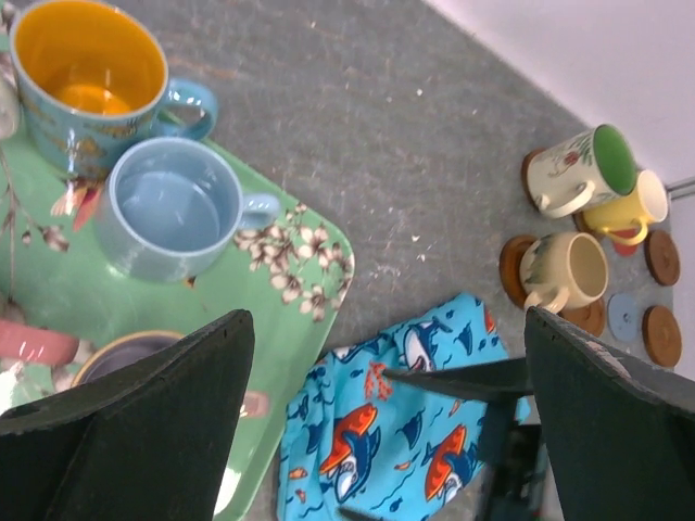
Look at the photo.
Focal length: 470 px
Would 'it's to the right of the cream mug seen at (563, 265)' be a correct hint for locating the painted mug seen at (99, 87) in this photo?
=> no
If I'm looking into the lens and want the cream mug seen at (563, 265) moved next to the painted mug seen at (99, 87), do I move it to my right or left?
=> right
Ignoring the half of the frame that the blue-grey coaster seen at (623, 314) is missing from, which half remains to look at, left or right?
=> right
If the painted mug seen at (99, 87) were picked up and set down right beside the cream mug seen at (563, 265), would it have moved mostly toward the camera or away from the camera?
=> away from the camera
